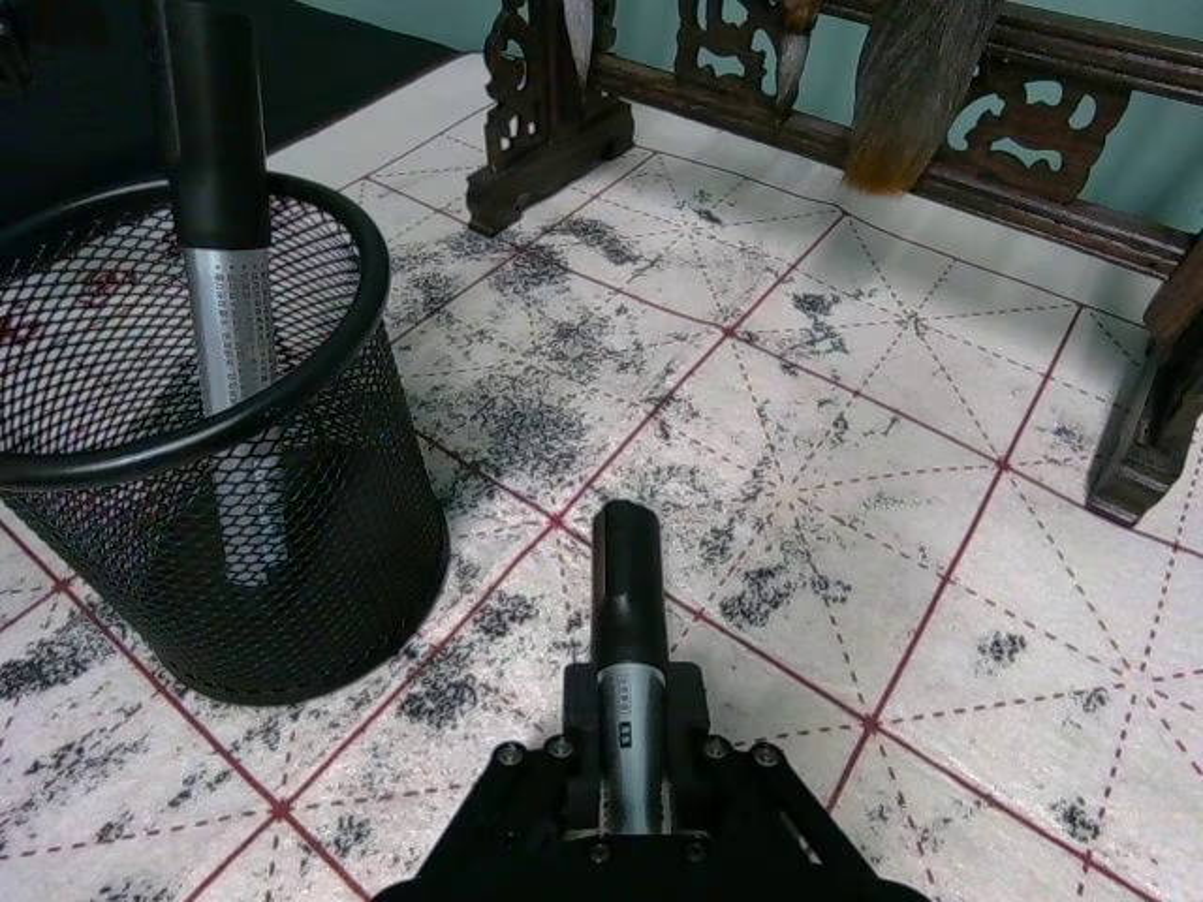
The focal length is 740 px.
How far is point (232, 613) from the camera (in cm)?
15.3
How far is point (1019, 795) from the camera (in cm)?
17.0
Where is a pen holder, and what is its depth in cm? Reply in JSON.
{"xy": [115, 465], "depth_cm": 11.1}
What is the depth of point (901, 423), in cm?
24.3
